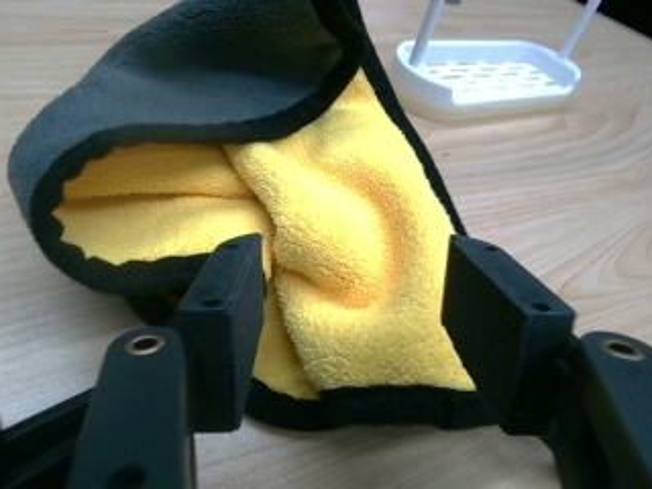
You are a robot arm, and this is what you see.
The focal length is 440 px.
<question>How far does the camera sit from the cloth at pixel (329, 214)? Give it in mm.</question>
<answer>144</answer>
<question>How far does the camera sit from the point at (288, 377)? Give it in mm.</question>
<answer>147</answer>
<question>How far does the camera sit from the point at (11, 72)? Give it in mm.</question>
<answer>240</answer>
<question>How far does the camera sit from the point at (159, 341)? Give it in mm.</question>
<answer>66</answer>
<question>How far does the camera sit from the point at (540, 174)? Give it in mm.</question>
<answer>281</answer>
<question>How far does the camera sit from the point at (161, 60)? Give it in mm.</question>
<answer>136</answer>
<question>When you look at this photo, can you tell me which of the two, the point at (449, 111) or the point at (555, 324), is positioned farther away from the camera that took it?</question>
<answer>point at (449, 111)</answer>
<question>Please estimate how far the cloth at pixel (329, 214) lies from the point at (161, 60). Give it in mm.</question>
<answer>71</answer>
